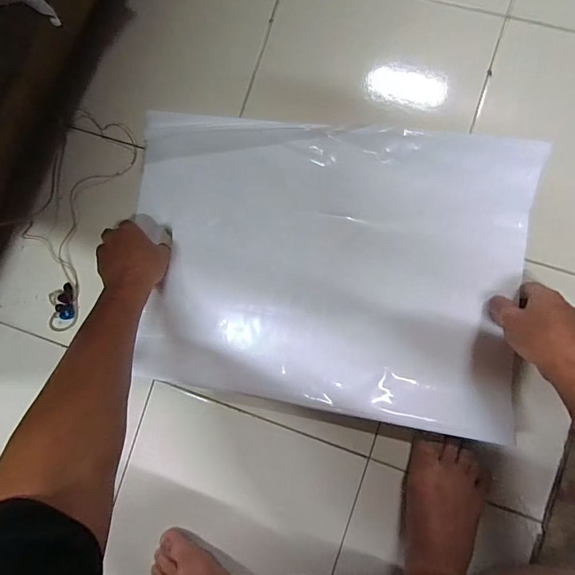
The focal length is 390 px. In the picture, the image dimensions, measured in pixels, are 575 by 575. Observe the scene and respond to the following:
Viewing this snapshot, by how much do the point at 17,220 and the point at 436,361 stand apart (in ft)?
1.84

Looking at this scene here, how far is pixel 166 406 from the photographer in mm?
536

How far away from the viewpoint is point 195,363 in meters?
0.49

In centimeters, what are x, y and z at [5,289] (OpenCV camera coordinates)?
(-40.5, 0.2, 53.5)

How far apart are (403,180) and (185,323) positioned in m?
0.32

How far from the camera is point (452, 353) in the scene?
0.49 m

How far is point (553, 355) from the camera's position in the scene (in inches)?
14.50

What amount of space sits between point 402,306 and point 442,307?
1.80 inches

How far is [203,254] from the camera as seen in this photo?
0.50 m

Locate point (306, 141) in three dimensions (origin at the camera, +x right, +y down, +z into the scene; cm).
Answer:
(2.3, -18.2, 47.7)

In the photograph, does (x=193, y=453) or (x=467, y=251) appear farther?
(x=193, y=453)

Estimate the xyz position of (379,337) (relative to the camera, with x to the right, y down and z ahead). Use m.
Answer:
(0.112, 0.061, 0.501)

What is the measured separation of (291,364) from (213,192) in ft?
0.79

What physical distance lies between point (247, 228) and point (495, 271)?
30.1 centimetres

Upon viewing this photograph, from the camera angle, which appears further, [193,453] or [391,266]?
[193,453]

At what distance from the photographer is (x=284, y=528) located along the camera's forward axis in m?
0.54

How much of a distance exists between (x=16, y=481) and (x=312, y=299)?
0.34 meters

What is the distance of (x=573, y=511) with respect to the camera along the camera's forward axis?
498 millimetres

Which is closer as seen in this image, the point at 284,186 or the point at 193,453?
the point at 284,186

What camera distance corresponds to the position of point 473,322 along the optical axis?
0.48m

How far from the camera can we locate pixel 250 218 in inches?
19.67
